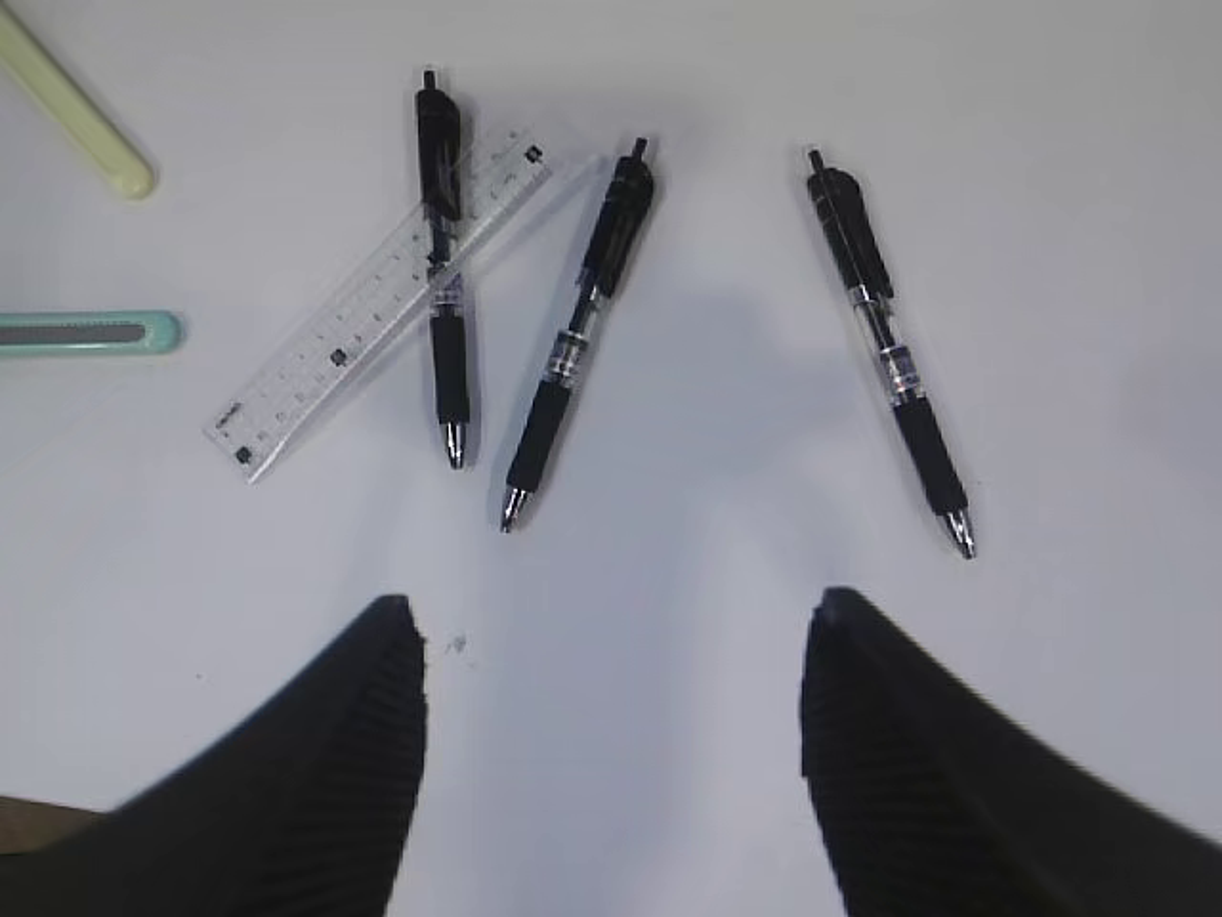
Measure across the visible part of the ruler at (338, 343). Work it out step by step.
Actual size: about 15.9 cm
Opposite edges: (228, 457), (535, 140)
Apparent size = sqrt((535 - 228)^2 + (457 - 140)^2) = 441 px
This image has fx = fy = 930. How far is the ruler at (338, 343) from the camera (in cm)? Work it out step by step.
Distance = focal length * actual size / apparent size = 930 * 15.9 / 441 = 33.5 cm
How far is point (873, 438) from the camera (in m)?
0.32
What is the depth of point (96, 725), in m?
0.34
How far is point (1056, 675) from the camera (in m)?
0.30
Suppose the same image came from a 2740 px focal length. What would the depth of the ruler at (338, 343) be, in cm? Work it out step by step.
Distance = focal length * actual size / apparent size = 2740 * 15.9 / 441 = 98.8 cm
